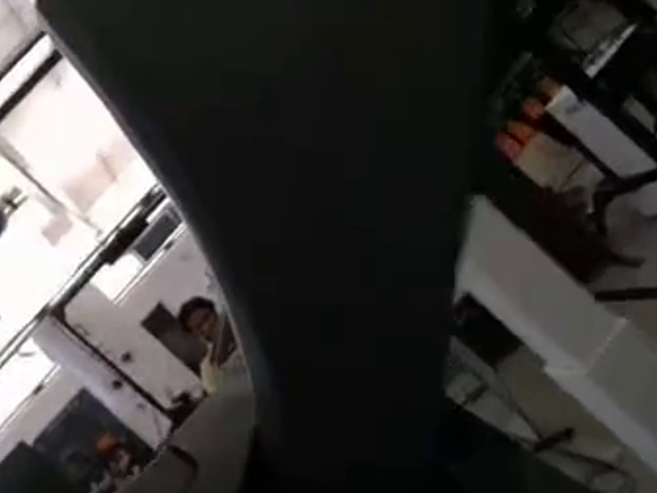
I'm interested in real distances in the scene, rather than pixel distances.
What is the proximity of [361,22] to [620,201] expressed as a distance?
3.79 metres

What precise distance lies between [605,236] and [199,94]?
3857 mm

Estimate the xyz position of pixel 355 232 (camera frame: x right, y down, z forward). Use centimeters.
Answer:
(0.3, -0.1, 7.4)

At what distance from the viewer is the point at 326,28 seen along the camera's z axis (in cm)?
7.1

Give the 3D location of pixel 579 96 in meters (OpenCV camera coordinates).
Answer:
(1.151, -0.690, 3.116)

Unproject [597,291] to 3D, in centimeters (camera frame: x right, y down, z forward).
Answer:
(133.8, 23.2, 332.5)

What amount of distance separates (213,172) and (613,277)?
138.48 inches

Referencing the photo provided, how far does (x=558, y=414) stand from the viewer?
2.69m

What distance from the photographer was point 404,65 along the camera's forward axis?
7.2 cm

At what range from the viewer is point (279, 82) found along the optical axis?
7.2 centimetres

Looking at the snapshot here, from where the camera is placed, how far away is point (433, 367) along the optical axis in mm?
76

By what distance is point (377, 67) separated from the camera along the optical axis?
0.235 feet

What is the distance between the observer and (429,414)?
2.99 inches

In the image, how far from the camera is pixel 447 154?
73 mm

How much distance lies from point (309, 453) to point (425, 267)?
2.6 cm

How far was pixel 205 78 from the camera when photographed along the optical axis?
0.07 m

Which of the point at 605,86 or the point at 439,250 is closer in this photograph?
the point at 439,250

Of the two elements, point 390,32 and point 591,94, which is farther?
point 591,94

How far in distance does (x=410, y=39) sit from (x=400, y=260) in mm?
24

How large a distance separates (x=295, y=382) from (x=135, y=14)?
4.6cm
